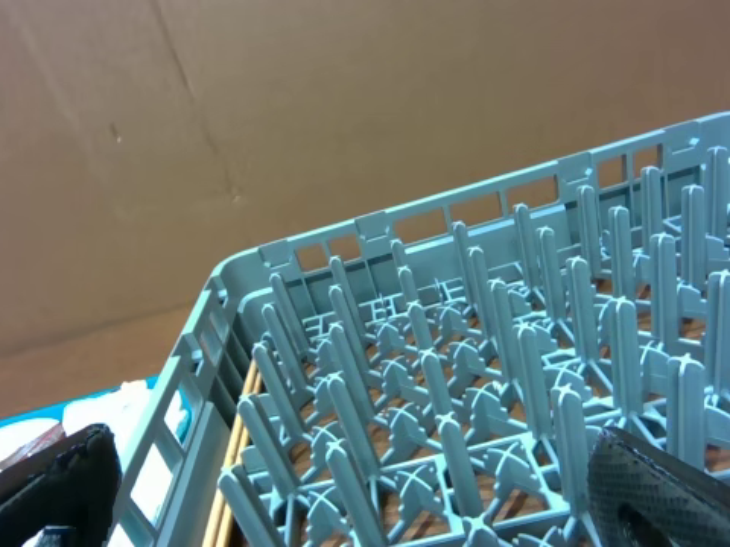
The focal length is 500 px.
**Depth of point [653, 251] from the viewer?**
I'd estimate 0.321m.

**Calculate the distance from point [247, 497] to point [330, 90].**
Somewhere around 0.446m.

**What is the Euclidean distance between point [644, 496] and point [105, 477]?**
I'd say 0.093m.

**What's the z-distance of point [644, 496] from the camera?**
Roughly 0.079m from the viewpoint.

**Distance from camera to point [247, 497] minus distance to point [105, 477]: what is it?**
That's about 0.141m.

